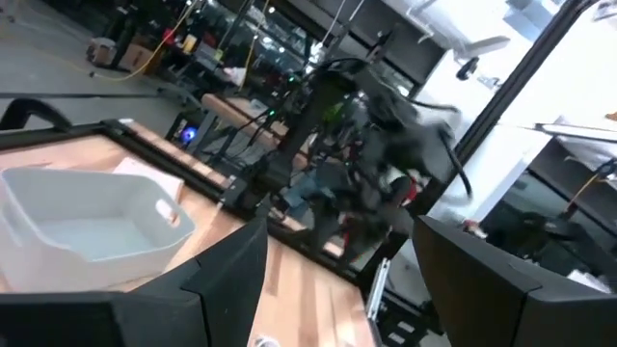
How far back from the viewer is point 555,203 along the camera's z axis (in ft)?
16.090

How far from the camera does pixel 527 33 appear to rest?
2783 mm

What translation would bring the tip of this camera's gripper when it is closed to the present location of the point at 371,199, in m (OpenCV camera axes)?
(0.068, 0.011, 0.300)

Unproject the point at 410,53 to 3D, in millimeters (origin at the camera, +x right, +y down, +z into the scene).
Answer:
(1538, -1921, 4854)

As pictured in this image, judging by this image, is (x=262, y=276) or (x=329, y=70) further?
(x=329, y=70)

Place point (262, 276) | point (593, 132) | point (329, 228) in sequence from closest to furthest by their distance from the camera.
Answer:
point (262, 276)
point (329, 228)
point (593, 132)

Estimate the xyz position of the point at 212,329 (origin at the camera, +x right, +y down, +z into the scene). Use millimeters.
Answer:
(-20, 31, 63)

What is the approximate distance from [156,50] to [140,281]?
14.920 ft

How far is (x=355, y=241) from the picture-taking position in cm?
41.3

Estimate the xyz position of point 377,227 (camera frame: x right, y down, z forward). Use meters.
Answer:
(0.084, 0.066, 0.401)

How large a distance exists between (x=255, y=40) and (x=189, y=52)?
3.108 feet

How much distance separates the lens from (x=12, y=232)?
31.0cm

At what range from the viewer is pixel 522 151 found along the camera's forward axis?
13.191 feet

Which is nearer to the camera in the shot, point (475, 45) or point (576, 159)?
point (475, 45)

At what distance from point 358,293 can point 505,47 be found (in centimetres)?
453.9

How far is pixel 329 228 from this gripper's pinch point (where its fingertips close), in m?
0.349

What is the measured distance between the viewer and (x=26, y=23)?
138.35 inches

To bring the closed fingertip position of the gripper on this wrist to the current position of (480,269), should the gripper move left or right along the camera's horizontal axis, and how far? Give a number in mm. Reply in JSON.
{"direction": "right", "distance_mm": 28}

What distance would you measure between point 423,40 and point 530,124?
212.9 centimetres

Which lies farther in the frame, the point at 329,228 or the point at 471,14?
the point at 471,14

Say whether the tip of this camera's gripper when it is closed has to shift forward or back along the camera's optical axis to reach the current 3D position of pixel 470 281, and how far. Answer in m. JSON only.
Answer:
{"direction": "back", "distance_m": 0.036}

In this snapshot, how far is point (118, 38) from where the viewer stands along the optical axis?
13.172 ft

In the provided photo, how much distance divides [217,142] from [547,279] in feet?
9.792

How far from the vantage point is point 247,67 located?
14.349ft

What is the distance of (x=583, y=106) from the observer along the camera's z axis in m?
3.005

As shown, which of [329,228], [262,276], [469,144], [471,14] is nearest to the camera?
[262,276]

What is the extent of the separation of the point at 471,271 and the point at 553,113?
13.897ft
